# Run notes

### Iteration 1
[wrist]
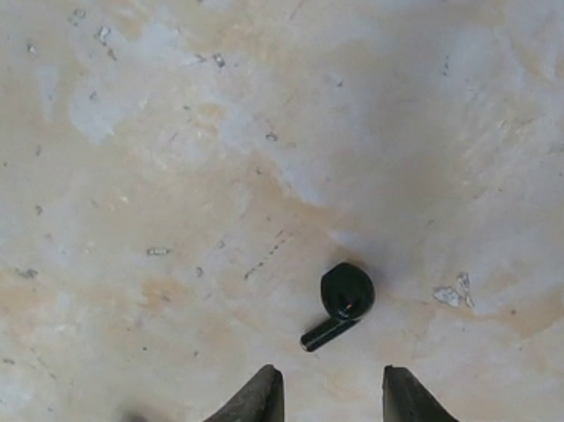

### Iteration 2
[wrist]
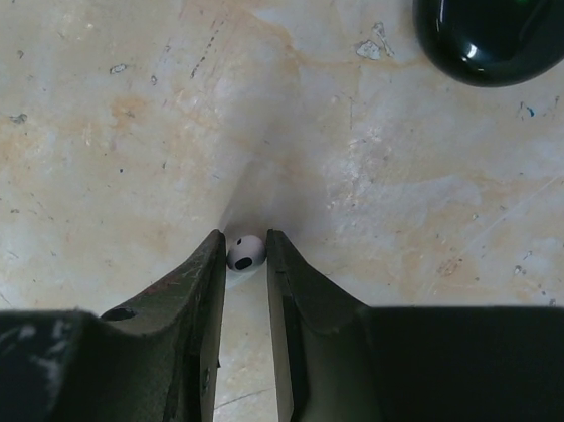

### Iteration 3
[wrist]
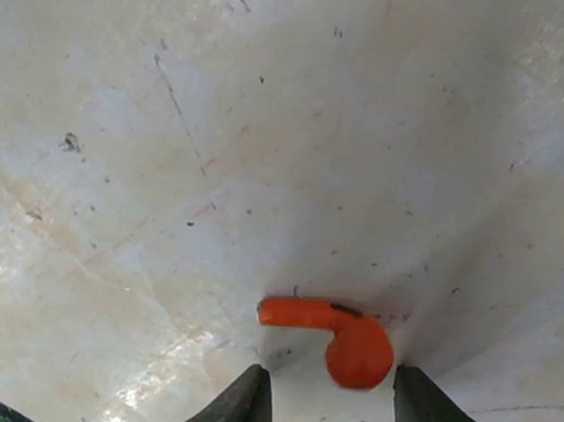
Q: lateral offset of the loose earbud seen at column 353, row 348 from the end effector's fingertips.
0.4 cm to the right
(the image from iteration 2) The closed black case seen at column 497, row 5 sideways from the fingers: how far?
6.9 cm to the right
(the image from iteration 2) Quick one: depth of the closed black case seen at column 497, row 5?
about 10.6 cm
